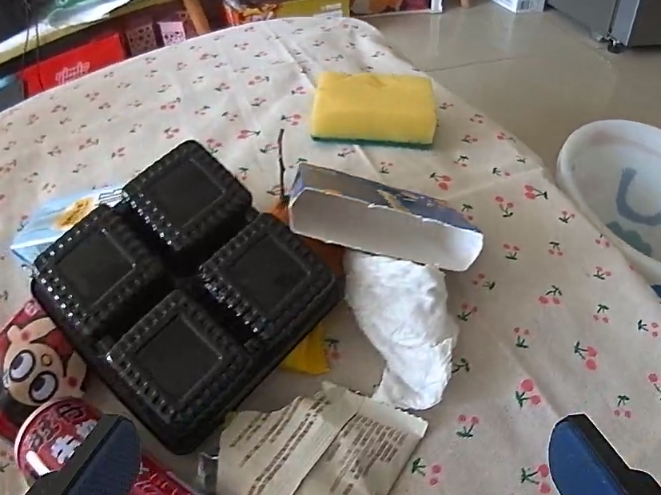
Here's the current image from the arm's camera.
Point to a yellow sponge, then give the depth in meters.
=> <371, 107>, 0.319 meters
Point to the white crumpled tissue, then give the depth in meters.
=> <411, 322>, 0.217 meters
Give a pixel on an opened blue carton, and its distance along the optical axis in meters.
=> <387, 219>, 0.221 meters
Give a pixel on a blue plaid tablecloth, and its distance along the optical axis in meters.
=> Not in the image
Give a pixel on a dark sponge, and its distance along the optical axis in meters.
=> Not in the image
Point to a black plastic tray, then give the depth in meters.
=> <187, 291>, 0.199 meters
